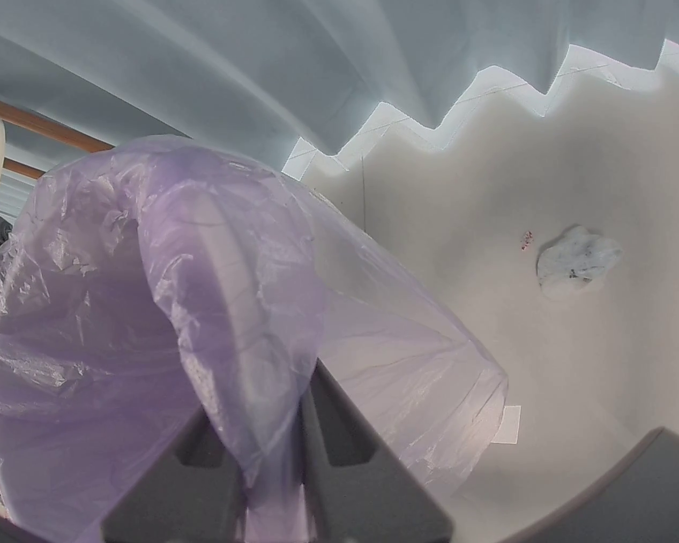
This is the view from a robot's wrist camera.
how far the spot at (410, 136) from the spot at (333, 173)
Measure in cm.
approx. 18.3 cm
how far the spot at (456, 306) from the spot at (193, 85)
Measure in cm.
approx. 57.9 cm
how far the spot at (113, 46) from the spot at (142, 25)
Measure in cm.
approx. 5.9 cm
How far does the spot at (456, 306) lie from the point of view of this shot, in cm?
approx. 44.9 cm
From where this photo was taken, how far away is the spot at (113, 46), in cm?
approx. 23.6 cm
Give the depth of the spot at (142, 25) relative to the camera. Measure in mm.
approx. 234 mm
